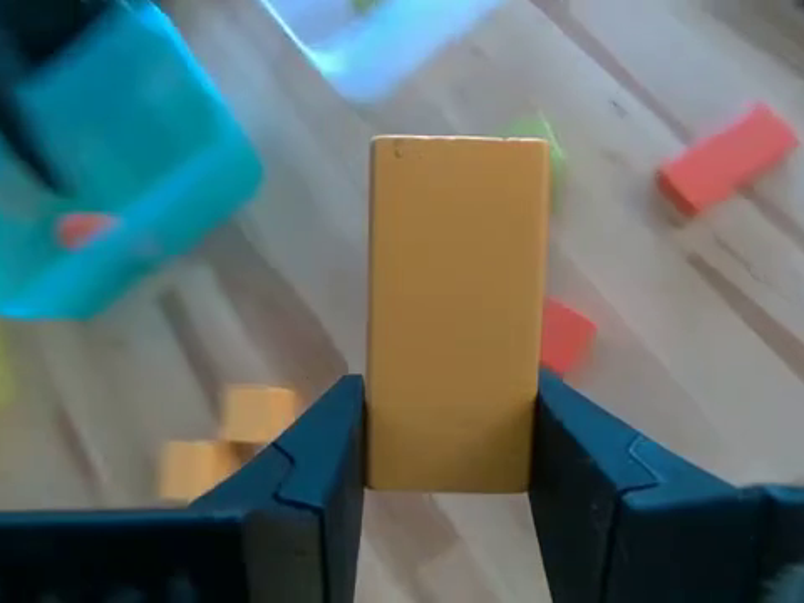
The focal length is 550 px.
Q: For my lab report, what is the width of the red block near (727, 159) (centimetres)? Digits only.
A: 3
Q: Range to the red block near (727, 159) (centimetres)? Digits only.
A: 27
